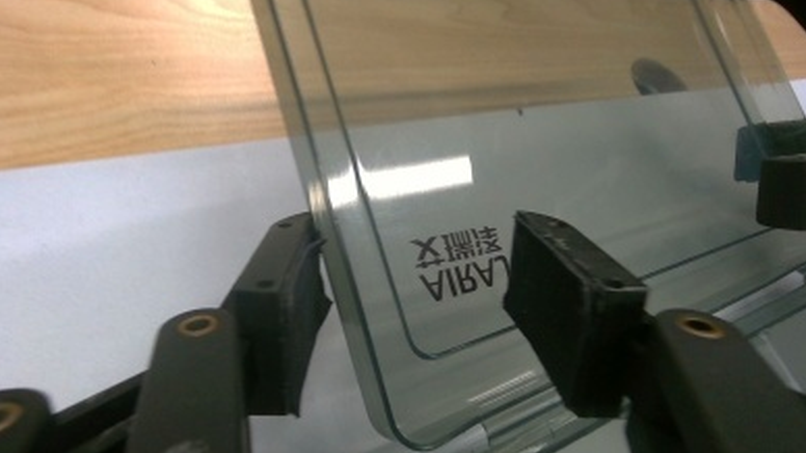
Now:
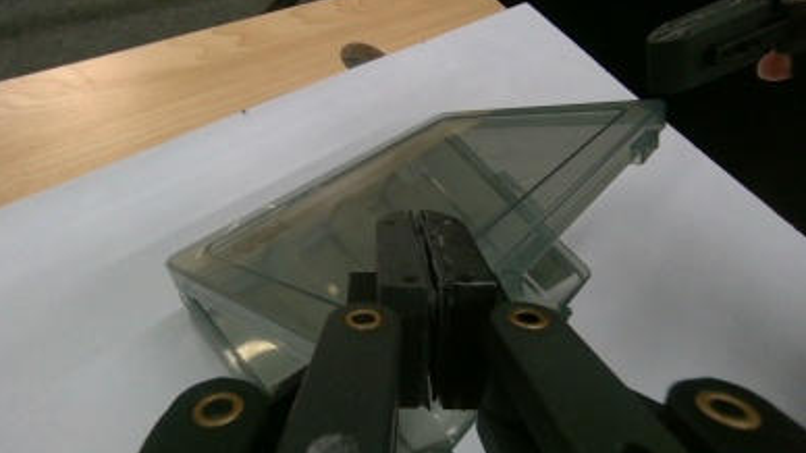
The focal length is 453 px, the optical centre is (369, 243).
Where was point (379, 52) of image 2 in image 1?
[679, 84]
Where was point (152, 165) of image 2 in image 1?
[372, 155]
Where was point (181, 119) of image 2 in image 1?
[412, 95]
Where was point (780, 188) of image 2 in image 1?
out of view
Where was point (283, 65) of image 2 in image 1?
[556, 61]
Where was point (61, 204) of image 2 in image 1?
[216, 179]
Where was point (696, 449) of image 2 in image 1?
on the gripper
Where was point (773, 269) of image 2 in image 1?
out of view
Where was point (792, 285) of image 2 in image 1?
out of view
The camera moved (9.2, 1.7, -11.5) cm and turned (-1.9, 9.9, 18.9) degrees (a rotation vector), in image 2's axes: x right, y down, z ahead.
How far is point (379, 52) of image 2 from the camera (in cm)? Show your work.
Match in image 1: (679, 84)
Lens distortion: small
With the camera's turn undone = (679, 84) rotated by (1.9, -9.9, -18.9) degrees = (517, 8)
Disparity in x = 517 - 379 = 138 px
Pixels from centre = 517 - 369 = 148 px
Depth = (focal length × move right - pixels from centre × move ahead) / disparity = (453 × 9.2 - 148 × (-11.5)) / 138 = (4167.6 - (-1702)) / 138 = 5869.6 / 138 = 42.5 cm
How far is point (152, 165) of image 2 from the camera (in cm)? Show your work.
Match in image 1: (372, 155)
Lens distortion: small
With the camera's turn undone = (372, 155) rotated by (1.9, -9.9, -18.9) degrees = (262, 155)
Disparity in x = 262 - 152 = 110 px
Pixels from centre = 262 - 369 = -107 px
Depth = (focal length × move right - pixels from centre × move ahead) / disparity = (453 × 9.2 - (-107) × (-11.5)) / 110 = (4167.6 - 1230.5) / 110 = 2937.1 / 110 = 26.7 cm
